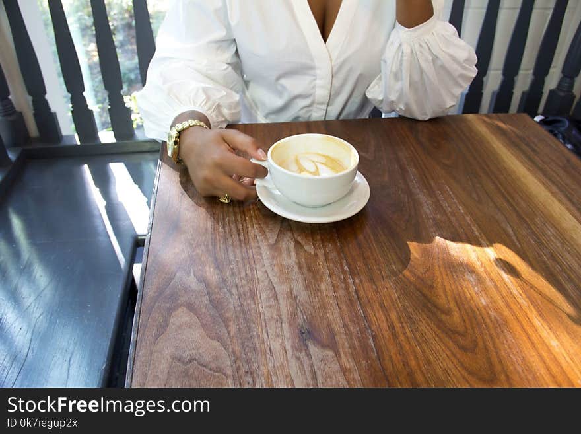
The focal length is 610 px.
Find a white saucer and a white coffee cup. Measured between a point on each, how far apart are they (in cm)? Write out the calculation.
White saucer: pixel (319, 213), depth: about 78.8 cm
White coffee cup: pixel (310, 183), depth: about 74.9 cm
Offset in the image plane: about 3.9 cm
Depth offset = 78.8 - 74.9 = 3.9 cm
Distance = sqrt(offset in the image plane^2 + depth offset^2) = sqrt(3.9^2 + 3.9^2) = 5.5 cm
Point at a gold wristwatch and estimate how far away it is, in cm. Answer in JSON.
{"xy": [176, 137], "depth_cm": 91.4}
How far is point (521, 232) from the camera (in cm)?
77.9
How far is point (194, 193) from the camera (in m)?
0.859
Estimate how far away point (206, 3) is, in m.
1.068
